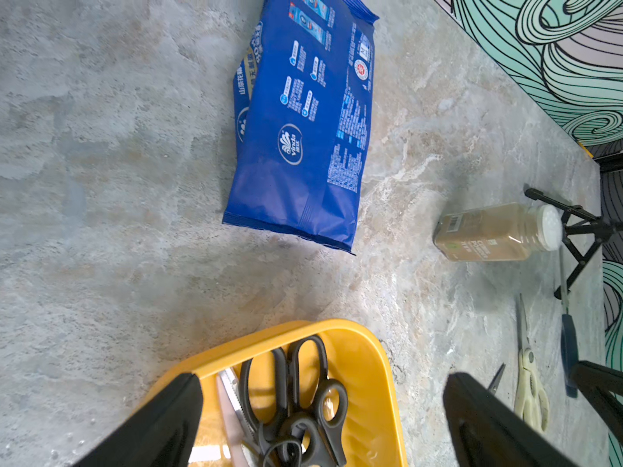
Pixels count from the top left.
Prompt: Robot, how far are your fingertips from the blue wipes pack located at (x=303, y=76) in mm?
Response: 192

Prompt: Looking at this frame, how far are the fingertips from the yellow plastic tray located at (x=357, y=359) in mm?
Response: 109

